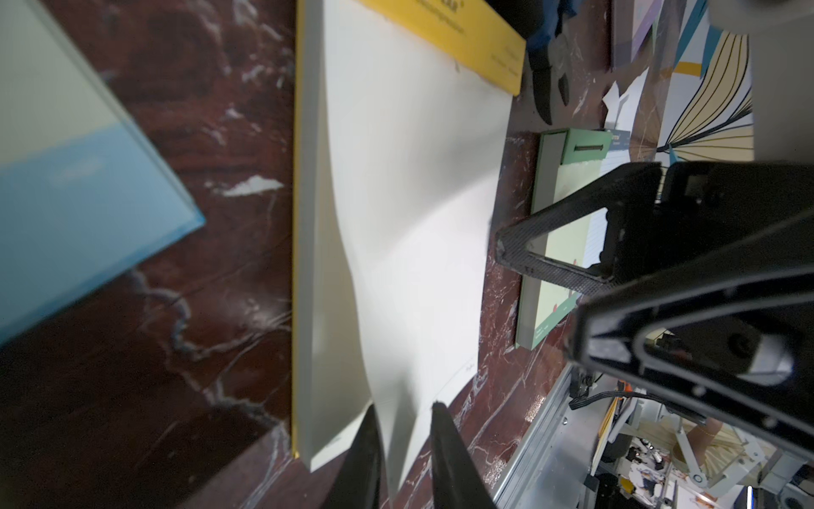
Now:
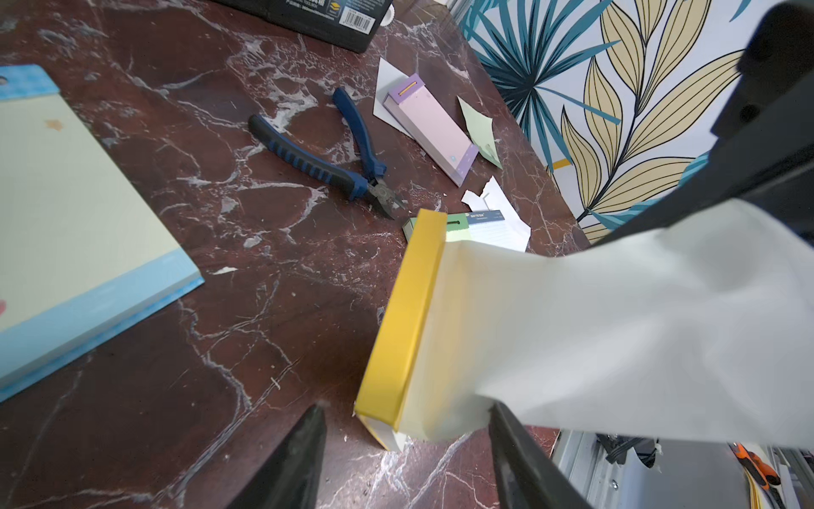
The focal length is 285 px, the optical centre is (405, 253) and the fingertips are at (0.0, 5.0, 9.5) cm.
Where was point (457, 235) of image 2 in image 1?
[589, 166]
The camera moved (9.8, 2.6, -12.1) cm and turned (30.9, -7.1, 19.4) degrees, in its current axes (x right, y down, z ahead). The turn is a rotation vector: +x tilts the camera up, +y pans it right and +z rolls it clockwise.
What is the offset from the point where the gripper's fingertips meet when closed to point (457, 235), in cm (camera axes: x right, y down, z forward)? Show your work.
Same point in image 1: (589, 166)
Lens distortion: small
With the camera's turn undone = (589, 166) rotated by (-30.9, 7.1, -19.4) degrees = (612, 256)
Disparity in x = 612 − 457 = 155 px
Pixels from centre = 612 − 405 = 207 px
Depth = (focal length × move right − pixels from centre × move ahead) / disparity = (285 × 9.8 − 207 × (-12.1)) / 155 = (2793 − (-2504.7)) / 155 = 5297.7 / 155 = 34.2 cm
Right of the camera = (x − centre x) × depth / focal length = (457 − 405) × 34.2 / 285 = 6.2 cm
Down from the camera = (y − centre y) × depth / focal length = (235 − 253) × 34.2 / 285 = -2.2 cm
From the fingertips = (right, down, depth) − fingertips = (6.2, -2.2, 34.2) − (0.0, 5.0, 9.5) = (6.2, -7.2, 24.7) cm
If I closed now, would that point be between the fingertips? no
